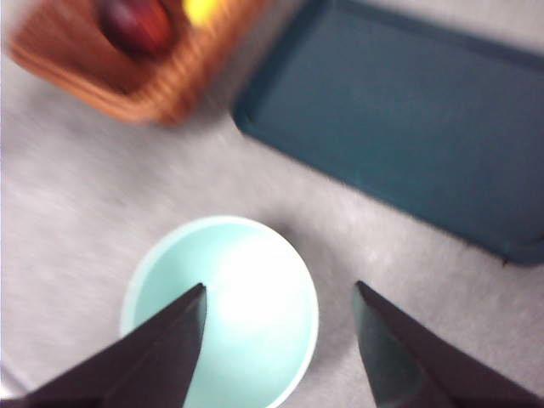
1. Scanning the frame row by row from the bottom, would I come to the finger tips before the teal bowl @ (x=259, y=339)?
No.
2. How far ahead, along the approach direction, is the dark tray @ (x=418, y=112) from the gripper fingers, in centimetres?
Looks like 20.1 cm.
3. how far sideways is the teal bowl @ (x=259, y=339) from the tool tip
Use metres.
Approximately 0.014 m left.
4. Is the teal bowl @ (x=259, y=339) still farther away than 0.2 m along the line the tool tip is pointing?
No.
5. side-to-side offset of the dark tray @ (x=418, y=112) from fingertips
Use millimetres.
Roughly 109 mm right for the dark tray @ (x=418, y=112).
